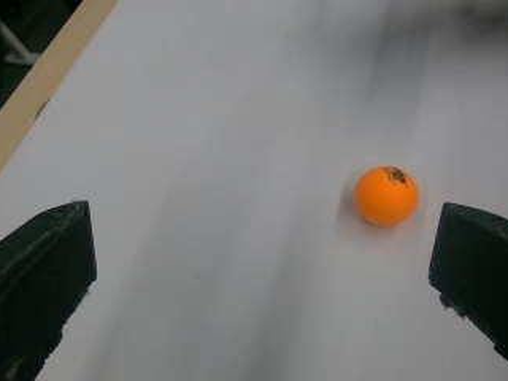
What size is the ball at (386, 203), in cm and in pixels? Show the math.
True span ~ 3.8 cm
Edge pixels: (386, 167), (386, 226)
Span in pixels = 226 - 167 = 59 px
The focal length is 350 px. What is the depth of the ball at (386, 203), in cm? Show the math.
Distance from the camera = focal length * true span / span in pixels = 350 * 3.8 / 59 = 22.5 cm
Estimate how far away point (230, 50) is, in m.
0.37
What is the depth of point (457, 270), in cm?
8.0
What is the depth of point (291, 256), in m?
0.25
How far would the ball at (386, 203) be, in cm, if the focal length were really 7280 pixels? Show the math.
Distance from the camera = focal length * true span / span in pixels = 7280 * 3.8 / 59 = 468.9 cm
